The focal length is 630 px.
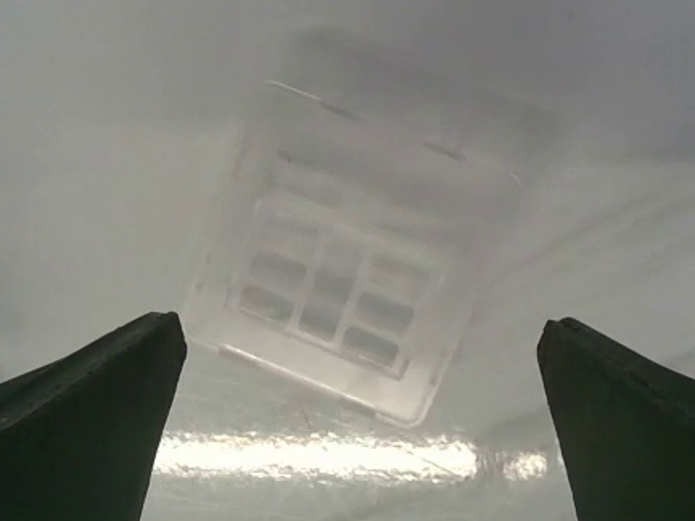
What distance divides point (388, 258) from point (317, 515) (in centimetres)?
10.4

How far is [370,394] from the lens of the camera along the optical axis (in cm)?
22.5

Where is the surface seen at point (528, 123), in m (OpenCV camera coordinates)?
(0.056, -0.043, 0.194)

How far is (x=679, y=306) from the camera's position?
19.9cm

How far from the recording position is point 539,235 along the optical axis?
20.2 cm

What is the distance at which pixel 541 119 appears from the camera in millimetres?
193

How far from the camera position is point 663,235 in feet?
0.640

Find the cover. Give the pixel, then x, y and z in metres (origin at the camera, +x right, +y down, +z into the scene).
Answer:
(361, 266), at (0.005, 0.002, 0.214)

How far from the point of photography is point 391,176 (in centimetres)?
20.5

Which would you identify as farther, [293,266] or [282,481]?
[282,481]

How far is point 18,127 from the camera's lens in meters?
0.223

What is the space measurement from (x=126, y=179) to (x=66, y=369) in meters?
0.125

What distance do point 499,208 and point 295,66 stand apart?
0.261 feet

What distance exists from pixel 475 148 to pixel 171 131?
0.101 m

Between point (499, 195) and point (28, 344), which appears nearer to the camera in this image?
point (499, 195)

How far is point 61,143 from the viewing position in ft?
0.729

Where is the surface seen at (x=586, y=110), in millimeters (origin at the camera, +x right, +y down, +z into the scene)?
(73, -46, 190)

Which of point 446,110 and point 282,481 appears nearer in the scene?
point 446,110
